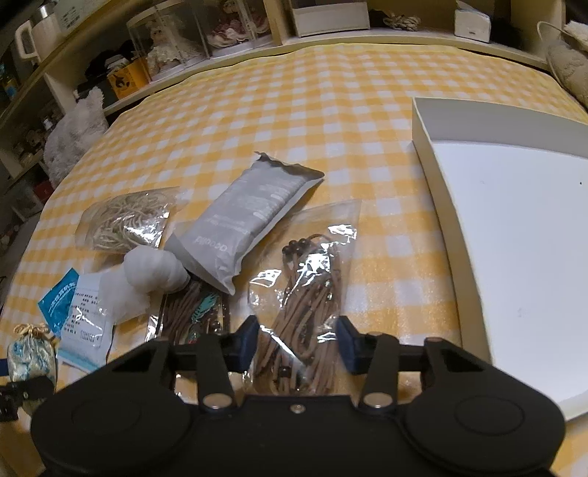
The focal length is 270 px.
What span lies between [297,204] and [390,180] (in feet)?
0.279

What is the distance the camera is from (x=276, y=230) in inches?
8.21

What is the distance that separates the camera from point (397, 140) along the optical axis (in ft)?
0.827

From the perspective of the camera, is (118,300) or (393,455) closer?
(393,455)

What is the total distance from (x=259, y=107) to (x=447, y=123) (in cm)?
24.0

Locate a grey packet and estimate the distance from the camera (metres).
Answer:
(243, 217), 0.201 metres

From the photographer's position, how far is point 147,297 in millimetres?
175

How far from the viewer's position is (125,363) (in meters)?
0.068

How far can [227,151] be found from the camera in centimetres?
28.7

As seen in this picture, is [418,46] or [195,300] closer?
[195,300]

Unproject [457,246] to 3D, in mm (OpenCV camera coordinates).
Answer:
(92, -5, 141)

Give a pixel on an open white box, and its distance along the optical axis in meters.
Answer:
[515, 239], 0.164 meters

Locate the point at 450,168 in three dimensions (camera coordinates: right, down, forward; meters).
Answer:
(0.138, -0.079, 0.215)

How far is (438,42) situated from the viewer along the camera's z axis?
38.9 cm

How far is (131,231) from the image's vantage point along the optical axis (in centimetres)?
20.6

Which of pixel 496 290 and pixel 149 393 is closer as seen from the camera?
pixel 149 393

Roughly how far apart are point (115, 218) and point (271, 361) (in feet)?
0.651

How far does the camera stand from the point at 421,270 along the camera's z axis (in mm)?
174

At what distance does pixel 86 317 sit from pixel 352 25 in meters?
0.709
